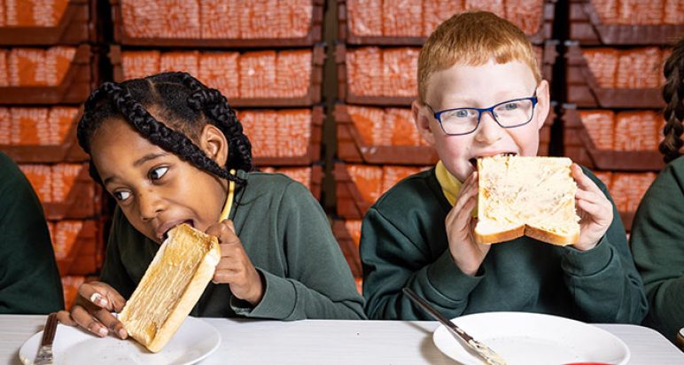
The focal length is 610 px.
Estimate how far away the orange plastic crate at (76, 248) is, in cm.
302.5
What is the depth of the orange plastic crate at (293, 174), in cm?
298.0
